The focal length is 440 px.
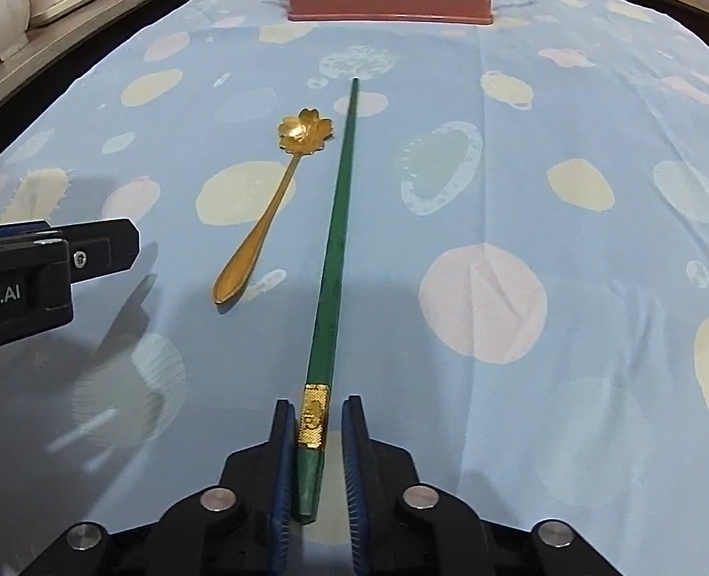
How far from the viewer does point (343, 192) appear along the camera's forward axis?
183mm

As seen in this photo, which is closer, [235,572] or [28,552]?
[235,572]

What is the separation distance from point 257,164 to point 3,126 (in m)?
0.36

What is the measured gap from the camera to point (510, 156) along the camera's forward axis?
7.64 inches

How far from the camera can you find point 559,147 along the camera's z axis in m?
0.20

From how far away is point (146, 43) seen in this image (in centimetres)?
36.0

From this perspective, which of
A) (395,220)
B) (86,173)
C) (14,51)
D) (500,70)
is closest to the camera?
(395,220)

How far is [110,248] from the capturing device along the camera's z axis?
0.13 metres

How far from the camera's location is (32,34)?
0.47 metres

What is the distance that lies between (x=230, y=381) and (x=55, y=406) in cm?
7.2

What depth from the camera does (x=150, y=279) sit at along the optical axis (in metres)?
0.17

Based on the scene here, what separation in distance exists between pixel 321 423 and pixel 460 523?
60 mm

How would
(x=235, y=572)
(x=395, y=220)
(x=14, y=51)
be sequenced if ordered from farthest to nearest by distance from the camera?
(x=14, y=51) → (x=395, y=220) → (x=235, y=572)

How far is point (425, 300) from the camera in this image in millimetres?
148

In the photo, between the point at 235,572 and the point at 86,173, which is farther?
the point at 86,173

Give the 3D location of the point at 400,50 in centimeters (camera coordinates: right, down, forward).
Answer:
(3.4, -16.3, 27.0)

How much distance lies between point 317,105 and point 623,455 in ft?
0.74

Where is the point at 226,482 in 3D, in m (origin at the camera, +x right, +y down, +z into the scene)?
(-0.026, 0.040, 0.082)

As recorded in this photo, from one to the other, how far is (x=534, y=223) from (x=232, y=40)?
11.44 inches

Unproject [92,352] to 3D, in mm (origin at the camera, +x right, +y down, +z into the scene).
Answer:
(-100, 24, 145)

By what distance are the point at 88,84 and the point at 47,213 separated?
203 millimetres

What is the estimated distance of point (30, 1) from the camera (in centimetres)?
46.9

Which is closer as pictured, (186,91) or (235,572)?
(235,572)
